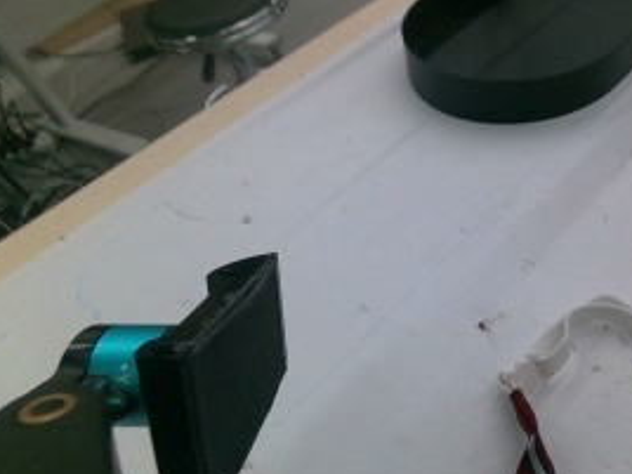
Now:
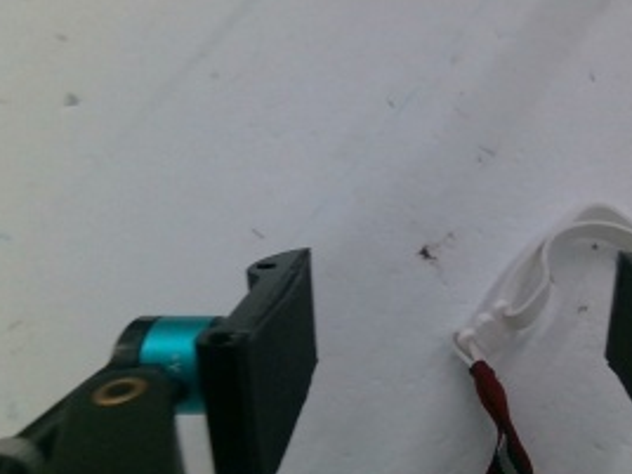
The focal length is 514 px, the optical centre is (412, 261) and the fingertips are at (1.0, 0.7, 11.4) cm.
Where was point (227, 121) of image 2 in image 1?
[349, 237]
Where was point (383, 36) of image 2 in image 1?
[459, 189]
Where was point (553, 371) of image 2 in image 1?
[573, 410]
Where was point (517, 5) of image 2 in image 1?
[553, 174]
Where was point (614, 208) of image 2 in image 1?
[618, 298]
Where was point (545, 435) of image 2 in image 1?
[565, 455]
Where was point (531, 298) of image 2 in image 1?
[556, 347]
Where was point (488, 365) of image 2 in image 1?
[523, 392]
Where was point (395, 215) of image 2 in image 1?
[461, 300]
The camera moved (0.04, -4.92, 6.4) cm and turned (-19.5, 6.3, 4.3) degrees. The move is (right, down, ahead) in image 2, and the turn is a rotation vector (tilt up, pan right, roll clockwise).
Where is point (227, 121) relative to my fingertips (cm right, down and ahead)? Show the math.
Same point in image 1: (349, 237)
Lens distortion: small
Without the rotation = (349, 237) rotated by (19.5, -6.3, -4.3) degrees = (274, 57)
Shift in y = 57 - 121 = -64 px
Pixels from centre = 57 - 261 = -204 px
Depth = (focal length * move down - pixels from centre * move ahead) / shift = (514 * (-4.92) - (-204) * 6.4) / (-64) = (-2528.88 - (-1305.6)) / (-64) = -1223.28 / (-64) = 19.1 cm
Right of the camera = (x - centre x) * depth / focal length = (227 - 412) * 19.1 / 514 = -6.9 cm
Down from the camera = (y - centre y) * depth / focal length = (121 - 261) * 19.1 / 514 = -5.2 cm
Offset = (right, down, depth) - fingertips = (-6.9, -5.2, 19.1) - (1.0, 0.7, 11.4) = (-7.9, -5.9, 7.7) cm
Would the fingertips close on that exact spot? no
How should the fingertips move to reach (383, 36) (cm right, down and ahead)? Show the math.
Same point in image 1: (459, 189)
Lens distortion: small
Without the rotation = (459, 189) rotated by (19.5, -6.3, -4.3) degrees = (391, -7)
Shift in y = -7 - 36 = -43 px
Pixels from centre = -7 - 261 = -268 px
Depth = (focal length * move down - pixels from centre * move ahead) / shift = (514 * (-4.92) - (-268) * 6.4) / (-43) = (-2528.88 - (-1715.2)) / (-43) = -813.68 / (-43) = 18.9 cm
Right of the camera = (x - centre x) * depth / focal length = (383 - 412) * 18.9 / 514 = -1.1 cm
Down from the camera = (y - centre y) * depth / focal length = (36 - 261) * 18.9 / 514 = -8.3 cm
Offset = (right, down, depth) - fingertips = (-1.1, -8.3, 18.9) - (1.0, 0.7, 11.4) = (-2.1, -9.0, 7.5) cm
Would the fingertips close on that exact spot? no
